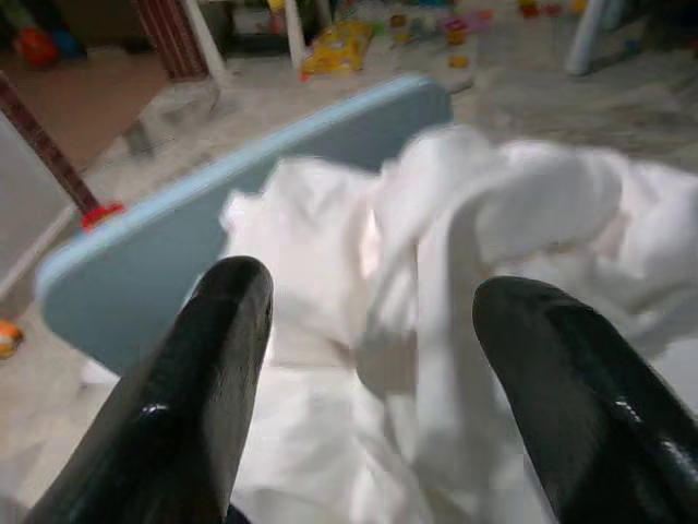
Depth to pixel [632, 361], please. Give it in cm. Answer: 6.5 centimeters
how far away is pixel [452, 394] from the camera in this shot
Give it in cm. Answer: 12.4 centimeters
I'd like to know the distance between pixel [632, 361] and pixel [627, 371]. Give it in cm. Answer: 0.2 centimeters
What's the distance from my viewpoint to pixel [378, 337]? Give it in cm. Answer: 15.3 centimeters
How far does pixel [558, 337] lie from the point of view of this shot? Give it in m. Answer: 0.071 meters
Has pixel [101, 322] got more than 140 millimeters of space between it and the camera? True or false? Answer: true
